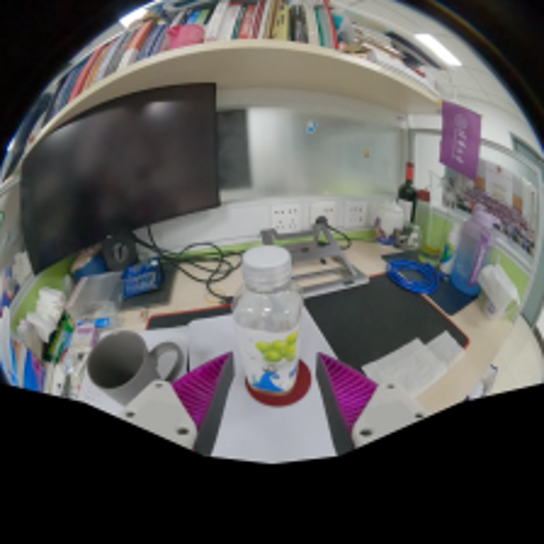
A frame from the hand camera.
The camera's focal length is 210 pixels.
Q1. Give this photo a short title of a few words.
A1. Gripper reaching toward a bottle on a cluttered desk

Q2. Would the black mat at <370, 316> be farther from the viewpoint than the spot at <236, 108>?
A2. no

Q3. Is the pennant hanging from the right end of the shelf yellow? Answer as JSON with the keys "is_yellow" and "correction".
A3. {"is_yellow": false, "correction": "The hanging pennant is purple."}

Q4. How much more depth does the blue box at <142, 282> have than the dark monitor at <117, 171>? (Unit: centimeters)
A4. Behind the dark monitor at <117, 171>, at a greater camera distance, sits the blue box at <142, 282>, by 10.6 cm.

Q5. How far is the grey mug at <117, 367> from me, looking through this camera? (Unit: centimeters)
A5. The z-distance from the camera to the grey mug at <117, 367> is 19.0 cm.

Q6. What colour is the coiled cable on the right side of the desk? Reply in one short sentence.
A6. The coiled cable is blue.

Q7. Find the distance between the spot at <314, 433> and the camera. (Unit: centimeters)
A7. The camera depth at the spot at <314, 433> is 18.5 cm.

